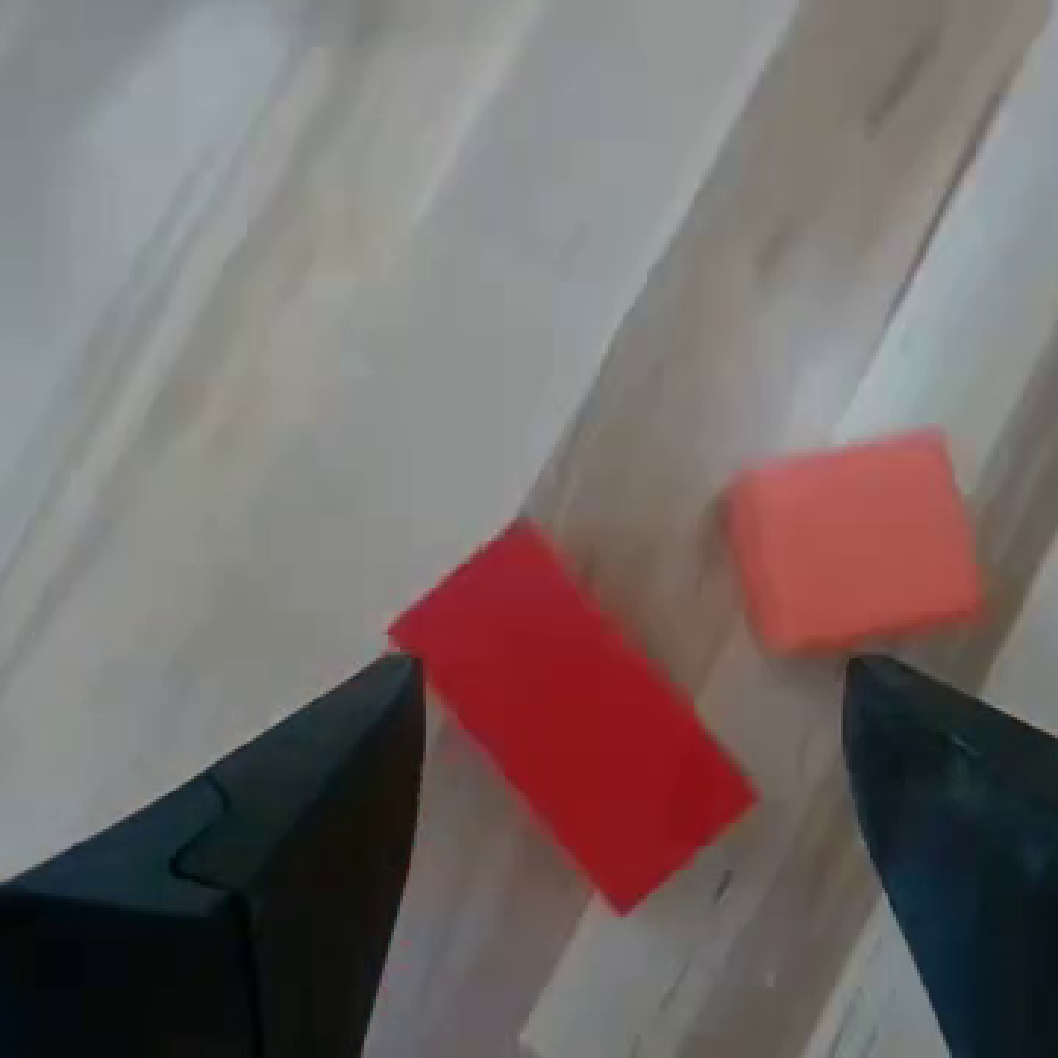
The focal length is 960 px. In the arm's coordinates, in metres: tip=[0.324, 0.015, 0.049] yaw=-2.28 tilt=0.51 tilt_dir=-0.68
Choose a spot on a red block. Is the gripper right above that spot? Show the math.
Red block: pixel (568, 715)
Where the gripper would land: (628, 700)
Offset right in the image ≈ -0.010 m
Offset up in the image ≈ -0.002 m
Image right, in the arm's axes = (cos(yaw), sin(yaw)) = (cos(-2.28), sin(-2.28)) = (-0.651, -0.759)
Image up, in the arm's axes = (-sin(yaw), cos(yaw)) = (0.759, -0.651)
Move = offset right × image right + offset up × image up = -0.010 × (-0.651, -0.759) + (-0.002) × (0.759, -0.651) = (0.005, 0.009) m
Goal = tip + move = (0.324, 0.015) + (0.005, 0.009) = (0.329, 0.024) m
Length of the move = √(0.005² + 0.009²) = 0.010 m
Lined up (within 0.02 m)? 0.010 < 0.02, so yes
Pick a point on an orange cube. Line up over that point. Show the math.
Orange cube: pixel (853, 542)
Where the gripper would land: (628, 700)
Offset right in the image ≈ 0.033 m
Offset up in the image ≈ 0.023 m
Image right, in the arm's axes = (cos(yaw), sin(yaw)) = (cos(-2.28), sin(-2.28)) = (-0.651, -0.759)
Image up, in the arm's axes = (-sin(yaw), cos(yaw)) = (0.759, -0.651)
Move = offset right × image right + offset up × image up = 0.033 × (-0.651, -0.759) + 0.023 × (0.759, -0.651) = (-0.004, -0.040) m
Goal = tip + move = (0.324, 0.015) + (-0.004, -0.040) = (0.320, -0.025) m
Length of the move = √((-0.004)² + (-0.040)²) = 0.040 m
Lined up before moving (within 0.02 m)? 0.040 ≥ 0.02, so no
